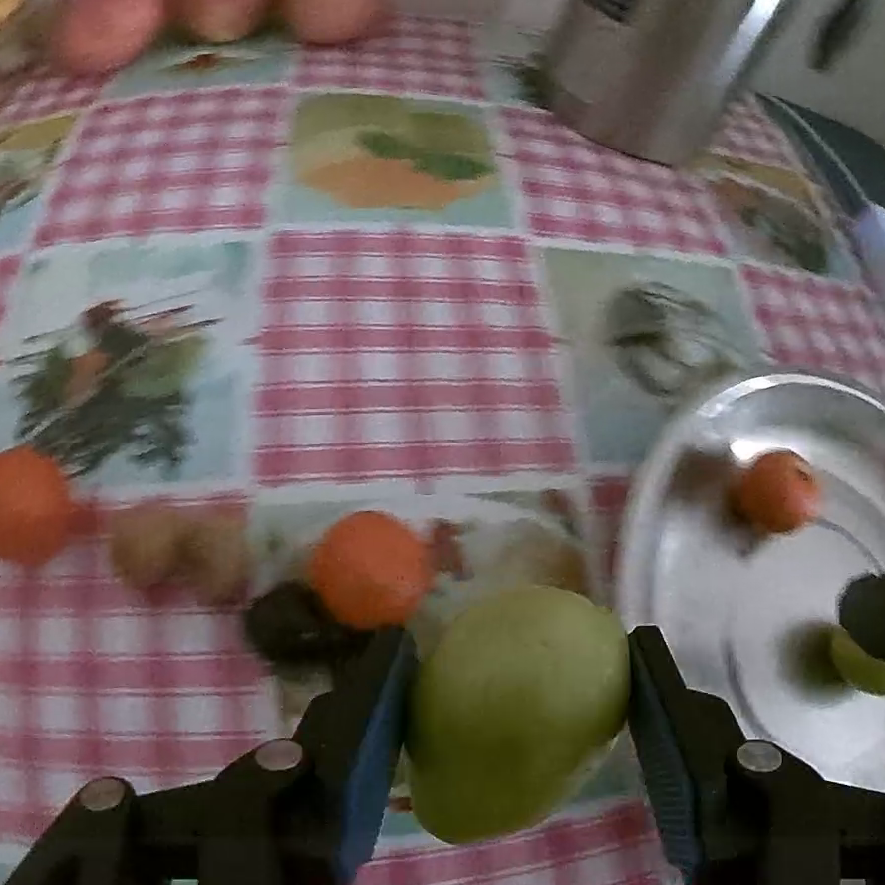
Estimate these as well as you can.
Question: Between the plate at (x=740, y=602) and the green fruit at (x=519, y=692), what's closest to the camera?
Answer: The green fruit is the nearer one.

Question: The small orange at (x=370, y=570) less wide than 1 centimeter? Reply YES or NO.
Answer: NO

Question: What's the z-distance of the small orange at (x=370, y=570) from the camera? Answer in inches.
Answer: Its depth is about 6.7 inches.

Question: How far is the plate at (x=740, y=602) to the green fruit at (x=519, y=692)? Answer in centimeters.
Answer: 16.5 centimeters

